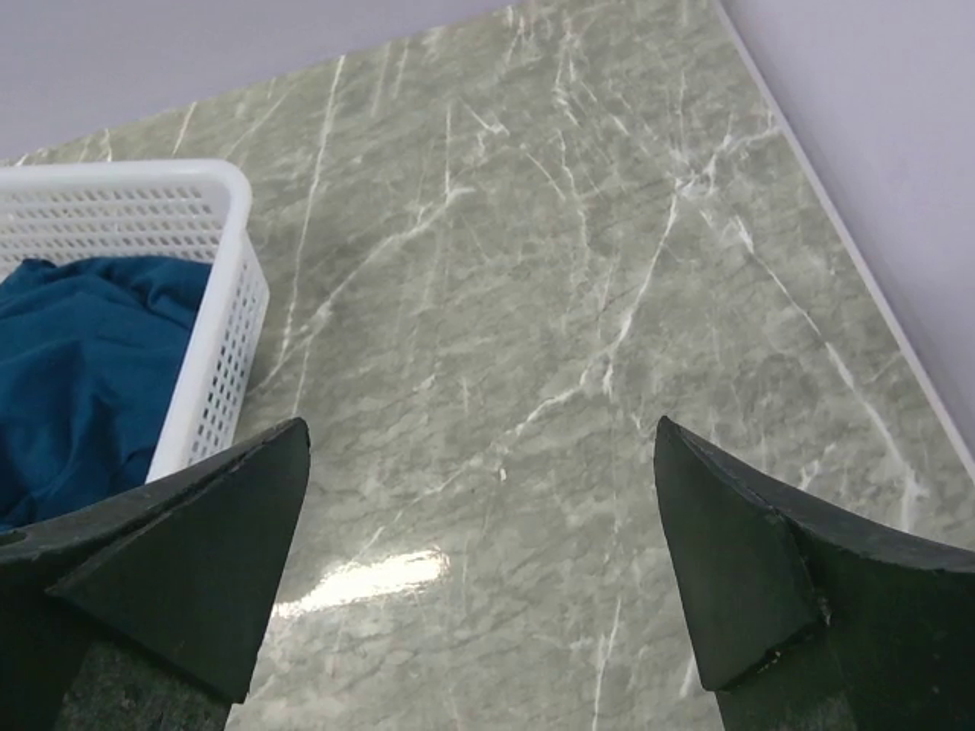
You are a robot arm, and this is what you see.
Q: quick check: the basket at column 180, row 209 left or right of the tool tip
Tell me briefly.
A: The basket at column 180, row 209? left.
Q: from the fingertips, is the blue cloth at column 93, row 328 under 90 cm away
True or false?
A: true
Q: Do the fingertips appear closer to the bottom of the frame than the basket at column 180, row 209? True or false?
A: True.
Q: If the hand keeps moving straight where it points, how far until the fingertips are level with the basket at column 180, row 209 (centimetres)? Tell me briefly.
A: Close to 26.2 cm.
